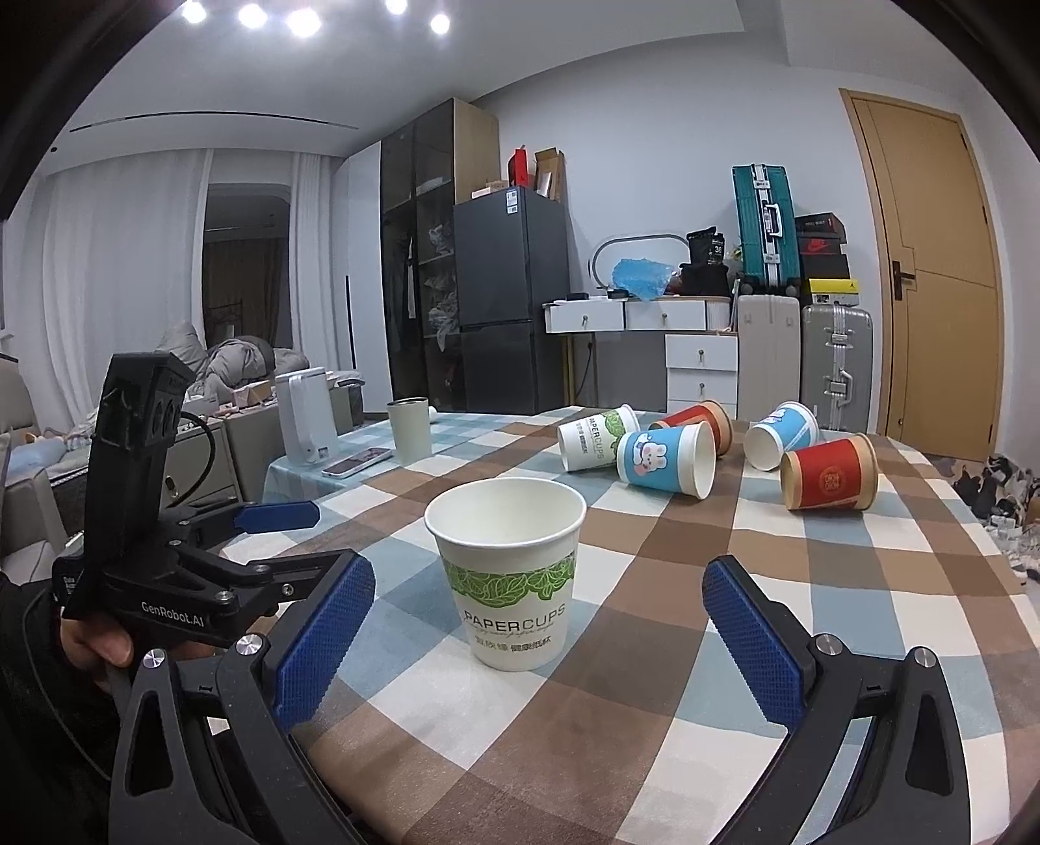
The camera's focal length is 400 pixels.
Query: To slide the phone until it touches the cup, which way, right or left, must the phone be pushed as seen in the image?
Result: right
Query: Say someone nudges the phone straight away from the middle of the picture. Would it slide right or left?
Result: left
